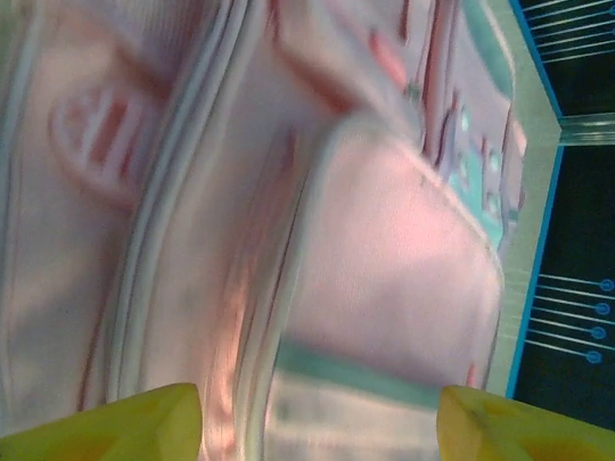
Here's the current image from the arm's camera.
The picture puts the spot at x=171, y=23 at a depth of 148 mm.
The distance from the spot at x=269, y=75 to the spot at x=525, y=6 is 544 mm.
The camera sees the spot at x=160, y=63 at a depth of 146 mm.
The scene depth at the spot at x=525, y=6 is 560 mm.
The spot at x=171, y=23 and the spot at x=160, y=63 are 14 mm apart.
Of the spot at x=269, y=75 and the spot at x=451, y=49, the one nearer the lens is the spot at x=269, y=75.
The spot at x=451, y=49 lies at a distance from the spot at x=256, y=198 of about 193 mm.
